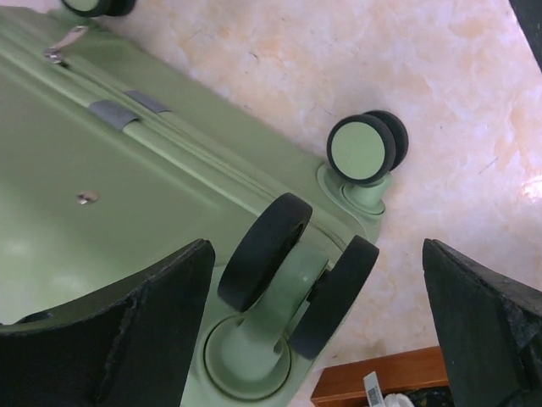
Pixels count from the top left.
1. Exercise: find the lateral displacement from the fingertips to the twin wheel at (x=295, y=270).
left: 0.9 centimeters
